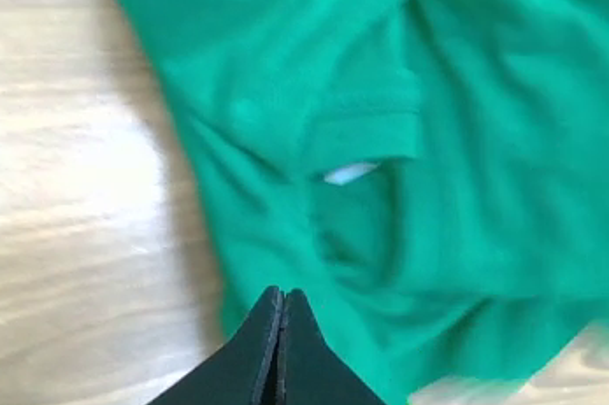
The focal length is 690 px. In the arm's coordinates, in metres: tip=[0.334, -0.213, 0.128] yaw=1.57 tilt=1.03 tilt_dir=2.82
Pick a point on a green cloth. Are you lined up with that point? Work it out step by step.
Green cloth: at (571, 7)
Spot straight below the gripper: (150, 291)
Gap right in the picture ≈ 0.139 m
Gap up in the picture ≈ 0.106 m
Picture right, in the arm's axes = (cos(yaw), sin(yaw)) = (cos(1.57), sin(1.57)) = (0.001, 1.000)
Picture up, in the arm's axes = (-sin(yaw), cos(yaw)) = (-1.000, 0.001)
Move = gap right · picture right + gap up · picture up = 0.139 · (0.001, 1.000) + 0.106 · (-1.000, 0.001) = (-0.106, 0.139) m
New position = tip + move = (0.334, -0.213) + (-0.106, 0.139) = (0.228, -0.074) m
Distance to move = √((-0.106)² + 0.139²) = 0.175 m
Lined up (within 0.02 m)? 0.175 ≥ 0.02, so no
